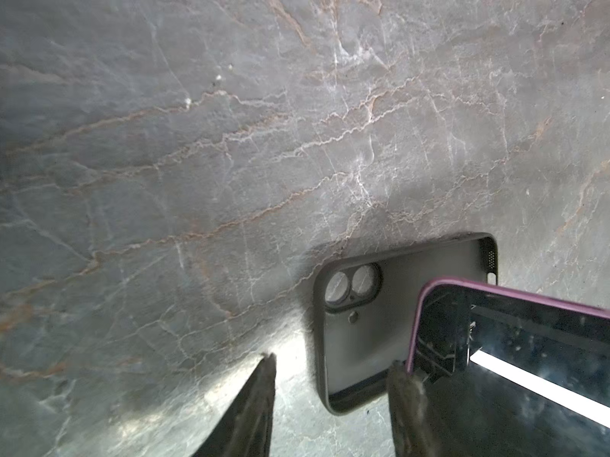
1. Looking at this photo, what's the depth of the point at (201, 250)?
10.9 cm
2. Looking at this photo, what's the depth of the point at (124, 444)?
10.3 cm
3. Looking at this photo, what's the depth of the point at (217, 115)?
10.9 cm
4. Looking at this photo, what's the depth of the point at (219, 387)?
11.5 cm
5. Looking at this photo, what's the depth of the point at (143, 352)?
10.4 cm
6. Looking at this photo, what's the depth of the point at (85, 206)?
9.5 cm
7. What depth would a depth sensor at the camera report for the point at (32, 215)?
9.1 cm
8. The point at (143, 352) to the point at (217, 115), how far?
9.0 cm
